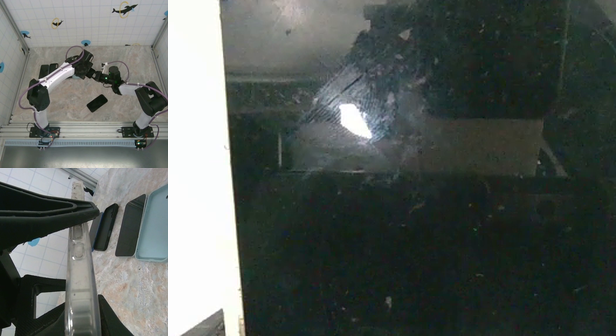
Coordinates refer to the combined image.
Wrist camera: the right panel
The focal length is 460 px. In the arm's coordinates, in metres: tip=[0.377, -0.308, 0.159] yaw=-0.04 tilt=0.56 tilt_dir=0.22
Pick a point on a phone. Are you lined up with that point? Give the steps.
Phone: at (442, 237)
Going straight down, the gripper lands at: (436, 325)
Offset right in the image ≈ -0.005 m
Offset up in the image ≈ 0.028 m
Image right, in the arm's axes = (cos(yaw), sin(yaw)) = (cos(-0.04), sin(-0.04)) = (0.999, -0.040)
Image up, in the arm's axes = (-sin(yaw), cos(yaw)) = (0.040, 0.999)
Move = offset right × image right + offset up × image up = -0.005 × (0.999, -0.040) + 0.028 × (0.040, 0.999) = (-0.004, 0.028) m
Target = tip + move = (0.377, -0.308) + (-0.004, 0.028) = (0.373, -0.280) m
Distance to move = √((-0.004)² + 0.028²) = 0.028 m
Lined up (within 0.02 m)? 0.028 ≥ 0.02, so no
